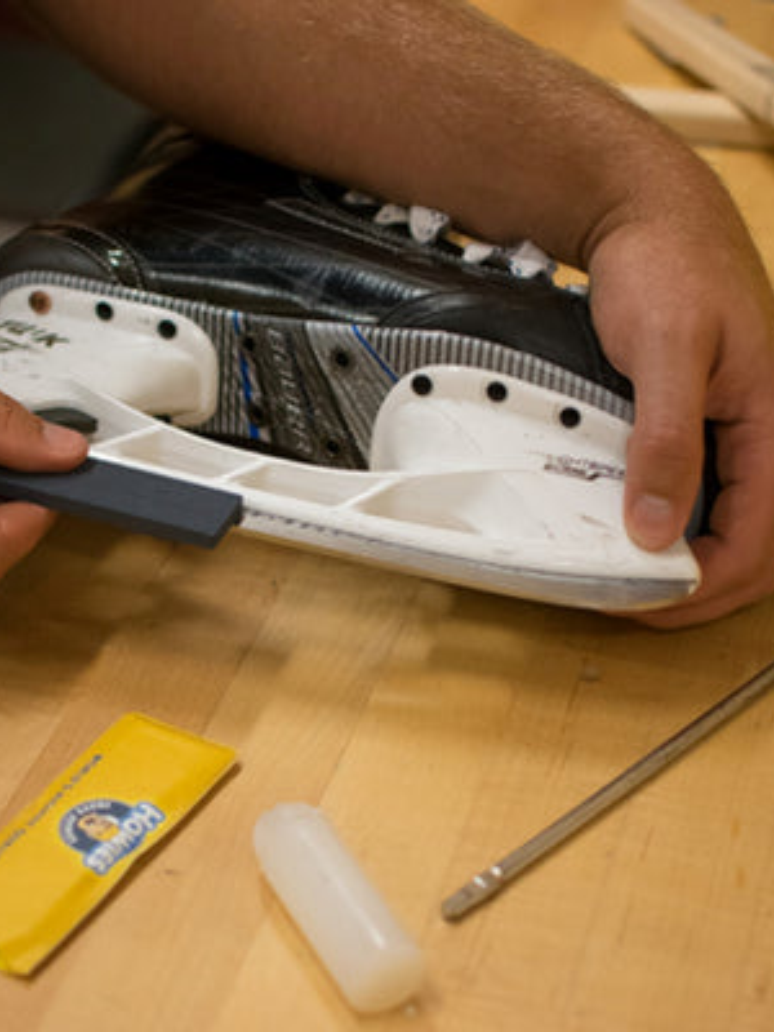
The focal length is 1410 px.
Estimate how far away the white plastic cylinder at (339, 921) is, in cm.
57.6
